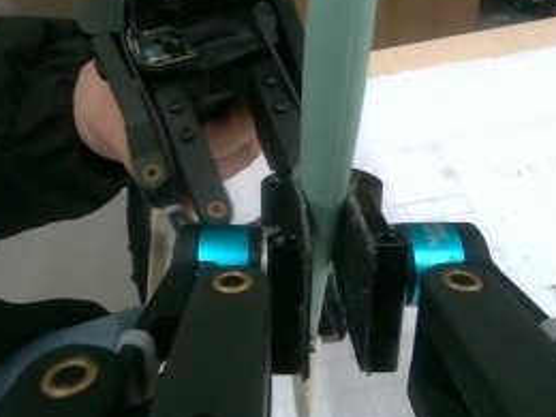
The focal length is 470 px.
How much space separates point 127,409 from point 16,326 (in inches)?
14.54

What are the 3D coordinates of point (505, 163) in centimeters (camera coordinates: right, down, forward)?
(19.2, -3.8, 39.4)

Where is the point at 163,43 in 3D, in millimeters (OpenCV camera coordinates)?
(-38, -55, 151)

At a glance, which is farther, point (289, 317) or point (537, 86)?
point (537, 86)

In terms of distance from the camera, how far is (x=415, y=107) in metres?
0.471

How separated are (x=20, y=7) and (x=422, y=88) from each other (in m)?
2.458

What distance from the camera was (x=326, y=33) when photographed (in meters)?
0.074

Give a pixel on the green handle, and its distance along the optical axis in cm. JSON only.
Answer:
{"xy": [336, 95], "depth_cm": 8.0}

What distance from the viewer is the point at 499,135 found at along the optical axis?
1.383 ft

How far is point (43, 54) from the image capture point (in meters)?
0.240

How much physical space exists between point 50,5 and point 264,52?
2.625 m

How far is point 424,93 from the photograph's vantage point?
1.610ft

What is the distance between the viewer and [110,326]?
40.5 cm

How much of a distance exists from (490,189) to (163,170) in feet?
1.019

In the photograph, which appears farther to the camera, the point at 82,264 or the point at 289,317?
the point at 82,264

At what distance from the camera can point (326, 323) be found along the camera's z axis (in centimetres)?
13.4

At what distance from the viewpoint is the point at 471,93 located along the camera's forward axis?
479 millimetres

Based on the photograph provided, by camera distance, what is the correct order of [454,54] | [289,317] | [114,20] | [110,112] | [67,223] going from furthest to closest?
1. [67,223]
2. [454,54]
3. [110,112]
4. [114,20]
5. [289,317]
